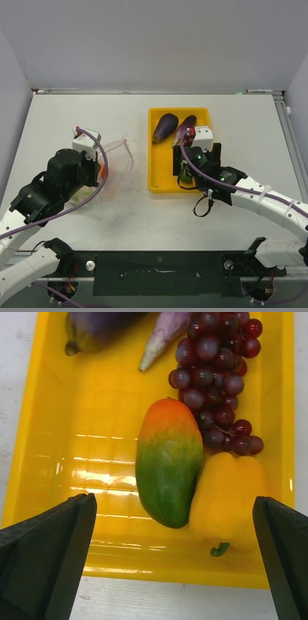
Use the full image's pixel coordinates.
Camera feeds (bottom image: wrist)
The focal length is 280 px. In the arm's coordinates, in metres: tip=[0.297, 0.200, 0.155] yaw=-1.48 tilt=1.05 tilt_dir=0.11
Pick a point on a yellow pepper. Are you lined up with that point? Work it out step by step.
Yellow pepper: pixel (230, 498)
Spot straight below the gripper: (177, 506)
Error right in the picture ≈ 0.045 m
Error up in the picture ≈ 0.005 m
Picture right, in the arm's axes = (cos(yaw), sin(yaw)) = (cos(-1.48), sin(-1.48)) = (0.091, -0.996)
Picture up, in the arm's axes = (-sin(yaw), cos(yaw)) = (0.996, 0.091)
Move = error right × picture right + error up × picture up = 0.045 × (0.091, -0.996) + 0.005 × (0.996, 0.091) = (0.009, -0.044) m
New position = tip + move = (0.297, 0.200) + (0.009, -0.044) = (0.306, 0.156) m
Length of the move = √(0.009² + (-0.044)²) = 0.045 m
Lined up (within 0.02 m)? 0.045 ≥ 0.02, so no
